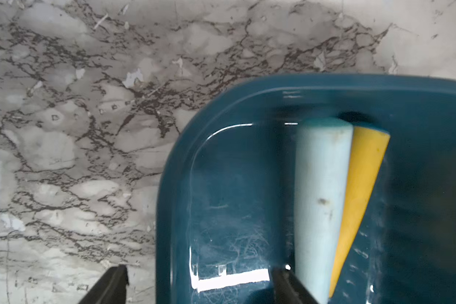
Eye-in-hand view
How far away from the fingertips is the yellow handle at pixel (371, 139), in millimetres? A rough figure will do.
123 mm

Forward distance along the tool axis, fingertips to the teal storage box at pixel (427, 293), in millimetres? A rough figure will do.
35 mm

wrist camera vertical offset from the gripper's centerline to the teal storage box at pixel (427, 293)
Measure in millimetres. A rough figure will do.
Down: 63 mm

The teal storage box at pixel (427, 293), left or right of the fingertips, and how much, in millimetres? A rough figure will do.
Right: 145 mm

